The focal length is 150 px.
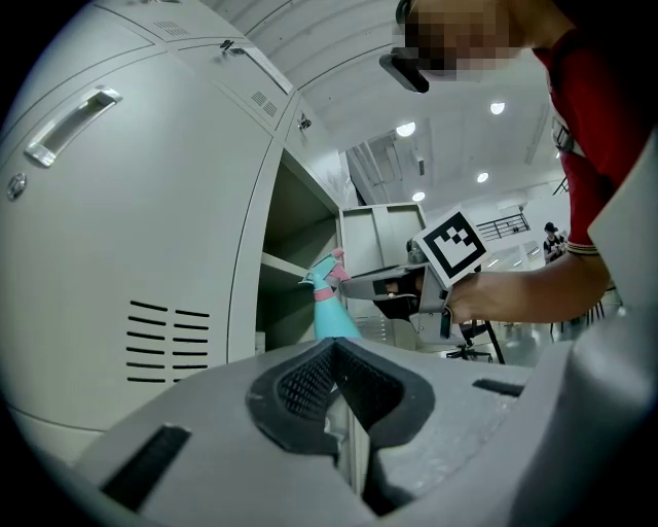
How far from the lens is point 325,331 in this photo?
213 mm

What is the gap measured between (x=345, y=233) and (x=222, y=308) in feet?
1.284

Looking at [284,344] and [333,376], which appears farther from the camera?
[284,344]

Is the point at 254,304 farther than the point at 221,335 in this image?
Yes

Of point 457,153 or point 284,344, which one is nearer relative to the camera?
point 284,344

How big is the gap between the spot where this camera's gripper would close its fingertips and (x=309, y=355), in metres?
0.038

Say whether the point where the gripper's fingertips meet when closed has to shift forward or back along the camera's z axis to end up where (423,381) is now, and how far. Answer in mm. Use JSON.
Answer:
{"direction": "back", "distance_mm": 62}

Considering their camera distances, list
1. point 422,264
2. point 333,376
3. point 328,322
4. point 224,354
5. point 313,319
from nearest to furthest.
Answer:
point 333,376
point 224,354
point 422,264
point 328,322
point 313,319

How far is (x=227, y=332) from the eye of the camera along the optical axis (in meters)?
0.123

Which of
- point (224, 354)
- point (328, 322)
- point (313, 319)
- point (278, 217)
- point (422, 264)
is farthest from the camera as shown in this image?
point (278, 217)

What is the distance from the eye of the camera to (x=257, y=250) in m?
0.178

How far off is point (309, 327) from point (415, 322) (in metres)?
0.357

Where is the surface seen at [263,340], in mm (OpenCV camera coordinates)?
(-107, 125, 221)

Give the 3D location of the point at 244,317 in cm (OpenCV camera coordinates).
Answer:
(-8.9, 5.7, 14.3)

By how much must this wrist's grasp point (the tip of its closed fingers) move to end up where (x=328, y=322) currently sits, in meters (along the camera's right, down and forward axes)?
(-0.012, 0.035, 0.107)

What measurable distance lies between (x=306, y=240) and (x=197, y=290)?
18.93 inches

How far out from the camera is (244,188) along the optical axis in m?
0.175

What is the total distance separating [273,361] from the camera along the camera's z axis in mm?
69

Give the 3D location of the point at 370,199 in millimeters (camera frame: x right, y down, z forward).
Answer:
(1502, -2392, 5558)

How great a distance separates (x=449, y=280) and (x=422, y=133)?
5504 millimetres

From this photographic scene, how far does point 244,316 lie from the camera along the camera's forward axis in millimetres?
143

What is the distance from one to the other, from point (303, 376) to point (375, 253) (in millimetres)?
386

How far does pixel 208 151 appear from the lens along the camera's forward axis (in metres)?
0.132

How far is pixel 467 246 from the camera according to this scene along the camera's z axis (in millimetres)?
126

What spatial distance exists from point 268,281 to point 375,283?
0.930 ft

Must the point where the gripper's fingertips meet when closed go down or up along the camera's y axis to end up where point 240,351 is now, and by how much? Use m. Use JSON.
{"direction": "down", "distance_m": 0.035}

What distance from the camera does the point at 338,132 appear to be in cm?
130.0
